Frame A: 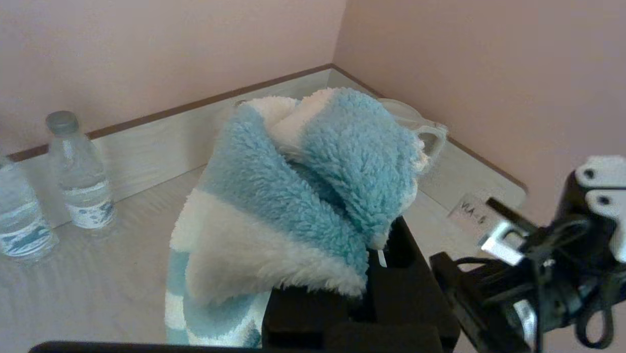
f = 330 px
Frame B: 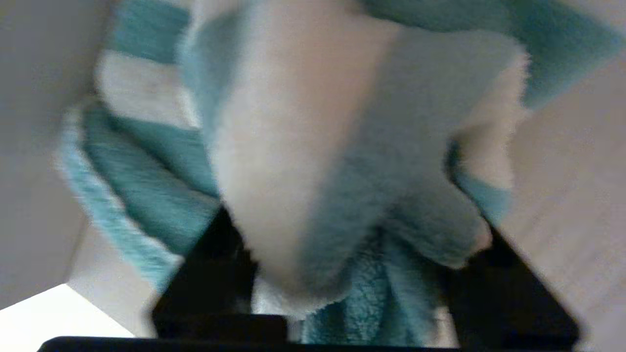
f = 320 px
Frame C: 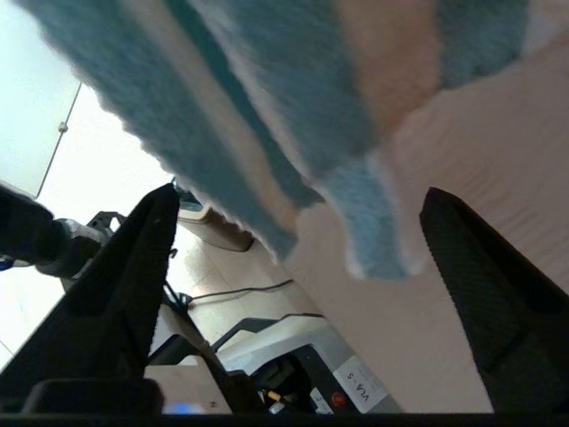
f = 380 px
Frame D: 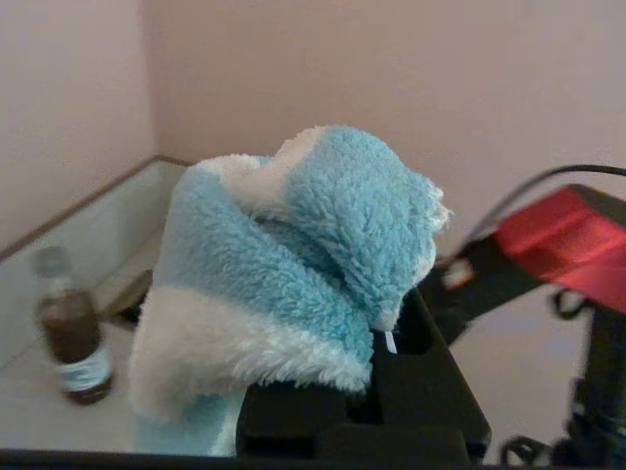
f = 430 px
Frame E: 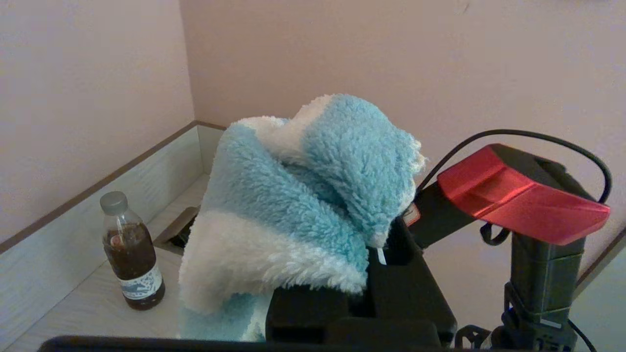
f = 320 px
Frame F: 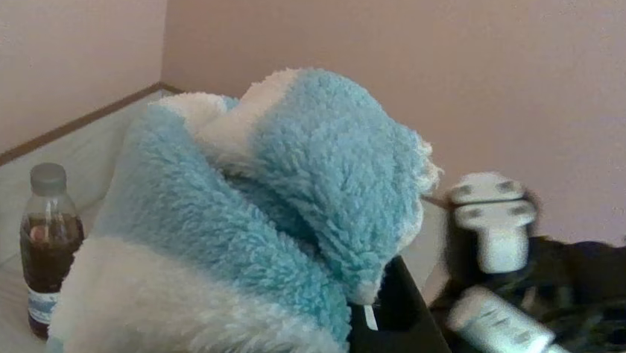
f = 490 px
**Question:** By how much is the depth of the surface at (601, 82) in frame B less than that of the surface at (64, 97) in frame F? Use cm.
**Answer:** 51.5 centimeters

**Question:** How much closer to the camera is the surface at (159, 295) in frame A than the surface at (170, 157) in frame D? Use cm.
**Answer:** 31.4 centimeters

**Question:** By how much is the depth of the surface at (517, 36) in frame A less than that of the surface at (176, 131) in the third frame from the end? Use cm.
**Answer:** 22.0 centimeters

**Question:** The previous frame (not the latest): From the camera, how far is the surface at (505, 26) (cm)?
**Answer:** Approximately 53.4 centimeters

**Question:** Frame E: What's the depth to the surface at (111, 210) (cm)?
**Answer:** Approximately 44.6 centimeters

